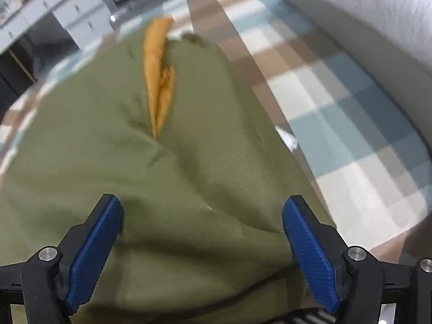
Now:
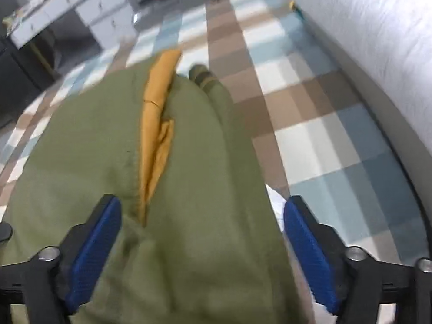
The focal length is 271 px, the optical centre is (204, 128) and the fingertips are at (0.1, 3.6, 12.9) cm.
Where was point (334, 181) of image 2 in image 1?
[330, 111]
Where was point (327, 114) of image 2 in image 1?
[313, 62]
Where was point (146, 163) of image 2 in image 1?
[153, 100]
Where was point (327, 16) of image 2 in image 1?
out of view
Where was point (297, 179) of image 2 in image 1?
[294, 115]
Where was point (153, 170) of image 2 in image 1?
[159, 108]
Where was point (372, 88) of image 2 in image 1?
[355, 30]
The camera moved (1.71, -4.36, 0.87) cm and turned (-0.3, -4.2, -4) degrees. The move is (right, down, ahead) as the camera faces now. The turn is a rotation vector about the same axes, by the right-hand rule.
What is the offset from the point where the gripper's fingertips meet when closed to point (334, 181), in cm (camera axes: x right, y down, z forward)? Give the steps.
Match in image 1: (330, 111)
Lens distortion: too large to triangulate
Estimated depth ~ 17.2 cm
Right of the camera ~ 9.2 cm
Down from the camera ~ 3.7 cm
From the fingertips = (right, down, depth) - fingertips = (9.2, 3.7, 17.2) - (0.1, 3.6, 12.9) = (9.1, 0.1, 4.3) cm
Would closing now pinch that exact spot? no
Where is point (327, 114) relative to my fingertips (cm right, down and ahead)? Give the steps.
Match in image 1: (313, 62)
Lens distortion: too large to triangulate
Estimated depth ~ 21.8 cm
Right of the camera ~ 10.7 cm
Down from the camera ~ -1.3 cm
From the fingertips = (right, down, depth) - fingertips = (10.7, -1.3, 21.8) - (0.1, 3.6, 12.9) = (10.6, -4.9, 8.9) cm
Would closing now pinch that exact spot? no
